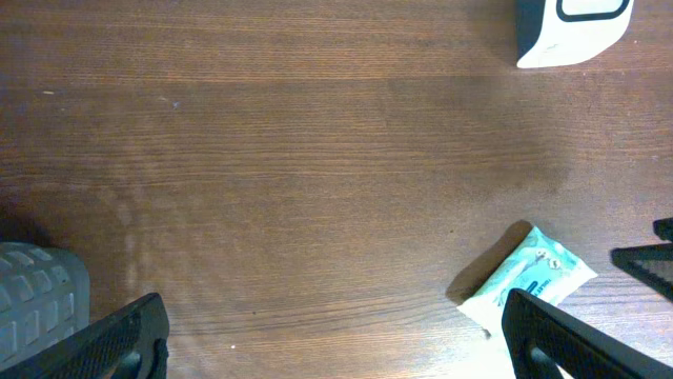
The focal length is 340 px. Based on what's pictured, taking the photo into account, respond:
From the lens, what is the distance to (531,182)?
1.284 ft

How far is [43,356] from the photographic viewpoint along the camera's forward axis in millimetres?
61

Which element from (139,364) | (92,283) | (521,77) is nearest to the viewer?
(139,364)

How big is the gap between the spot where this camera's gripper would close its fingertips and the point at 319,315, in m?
0.297

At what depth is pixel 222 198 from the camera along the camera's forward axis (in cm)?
36.3

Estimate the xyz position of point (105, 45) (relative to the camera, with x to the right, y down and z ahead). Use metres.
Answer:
(-0.241, -0.150, 0.351)

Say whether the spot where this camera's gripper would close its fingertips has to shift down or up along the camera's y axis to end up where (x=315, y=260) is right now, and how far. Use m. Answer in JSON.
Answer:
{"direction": "down", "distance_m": 0.043}

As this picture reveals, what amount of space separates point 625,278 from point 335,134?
0.384m

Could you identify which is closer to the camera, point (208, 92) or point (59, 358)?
point (59, 358)

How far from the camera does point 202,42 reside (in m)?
0.359

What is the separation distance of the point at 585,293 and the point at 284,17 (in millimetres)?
467

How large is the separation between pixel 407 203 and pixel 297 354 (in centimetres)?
20.5

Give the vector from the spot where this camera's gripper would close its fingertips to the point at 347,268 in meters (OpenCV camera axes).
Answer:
(0.012, 0.053, 0.280)

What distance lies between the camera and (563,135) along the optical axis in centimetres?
39.4

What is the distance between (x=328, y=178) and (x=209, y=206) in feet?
0.426

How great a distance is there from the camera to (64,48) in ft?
1.141

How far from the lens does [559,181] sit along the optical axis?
394 millimetres

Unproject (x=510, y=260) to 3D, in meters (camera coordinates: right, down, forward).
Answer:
(0.193, 0.079, 0.379)

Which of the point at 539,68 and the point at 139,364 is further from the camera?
the point at 539,68

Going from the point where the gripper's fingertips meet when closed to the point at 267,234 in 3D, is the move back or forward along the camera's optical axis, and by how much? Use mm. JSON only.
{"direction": "forward", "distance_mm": 272}

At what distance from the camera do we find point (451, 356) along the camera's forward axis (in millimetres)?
386

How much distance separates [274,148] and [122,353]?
303 millimetres

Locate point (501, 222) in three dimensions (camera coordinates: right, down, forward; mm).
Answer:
(187, 37, 389)

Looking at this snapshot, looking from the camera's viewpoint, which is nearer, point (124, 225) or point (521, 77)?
point (124, 225)

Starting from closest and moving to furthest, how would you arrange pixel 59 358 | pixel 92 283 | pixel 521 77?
1. pixel 59 358
2. pixel 92 283
3. pixel 521 77

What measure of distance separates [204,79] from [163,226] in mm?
161

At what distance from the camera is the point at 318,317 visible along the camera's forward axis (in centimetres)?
37.3
